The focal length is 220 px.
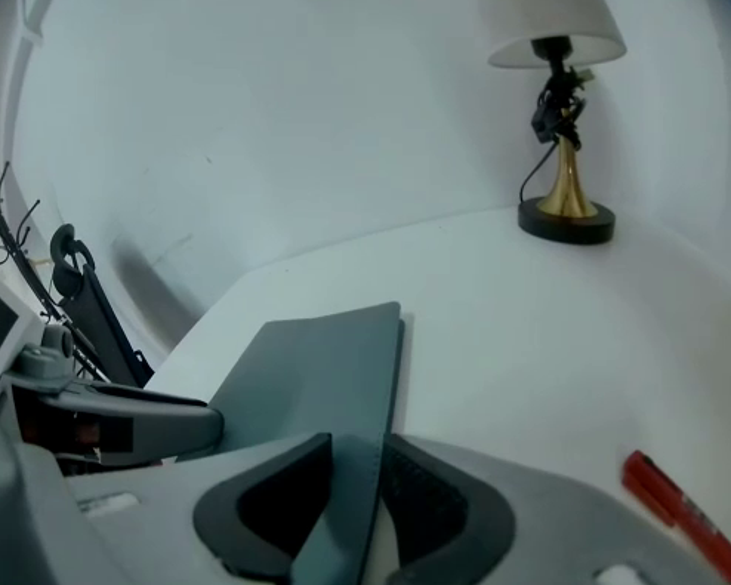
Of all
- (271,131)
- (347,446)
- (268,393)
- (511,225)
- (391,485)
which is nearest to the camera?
(391,485)

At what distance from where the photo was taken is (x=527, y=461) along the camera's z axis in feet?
0.244

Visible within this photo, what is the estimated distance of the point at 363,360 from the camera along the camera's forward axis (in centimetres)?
14.5

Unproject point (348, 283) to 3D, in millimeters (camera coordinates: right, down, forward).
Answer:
(-21, -11, 278)

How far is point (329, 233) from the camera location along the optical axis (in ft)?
1.408

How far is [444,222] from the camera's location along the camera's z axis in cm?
35.4

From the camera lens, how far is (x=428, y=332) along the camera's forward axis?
168 mm

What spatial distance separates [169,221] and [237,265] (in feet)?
0.773

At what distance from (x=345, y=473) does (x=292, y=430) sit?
0.043m

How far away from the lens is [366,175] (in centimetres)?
36.1

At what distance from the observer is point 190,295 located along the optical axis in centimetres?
60.4

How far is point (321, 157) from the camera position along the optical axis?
13.96 inches

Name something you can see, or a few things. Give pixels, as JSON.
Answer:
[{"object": "table lamp", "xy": [558, 77]}]

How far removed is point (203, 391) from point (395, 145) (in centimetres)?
42.1

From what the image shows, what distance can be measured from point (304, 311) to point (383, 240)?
0.185 metres

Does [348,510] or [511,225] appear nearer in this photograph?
[348,510]

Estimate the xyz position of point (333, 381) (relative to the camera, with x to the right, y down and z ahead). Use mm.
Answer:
(-21, 58, 138)
